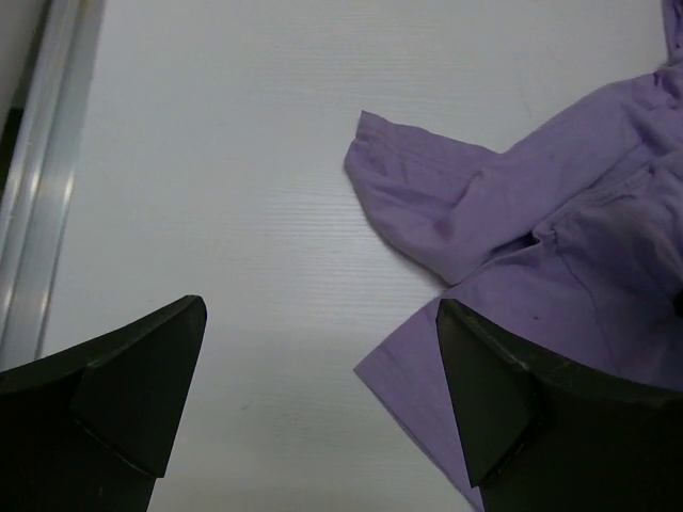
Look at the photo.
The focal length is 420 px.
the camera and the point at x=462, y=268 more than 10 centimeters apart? yes
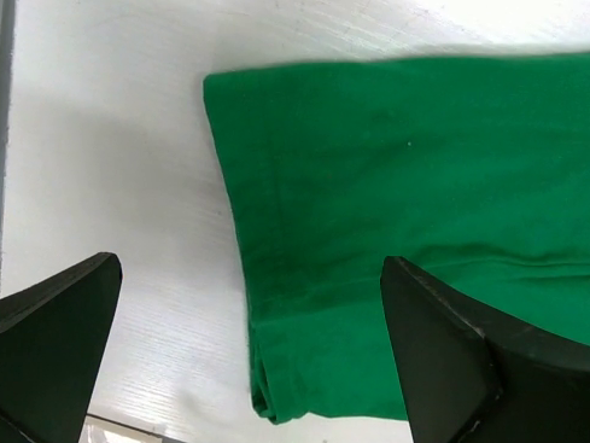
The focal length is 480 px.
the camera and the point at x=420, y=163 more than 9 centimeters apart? yes
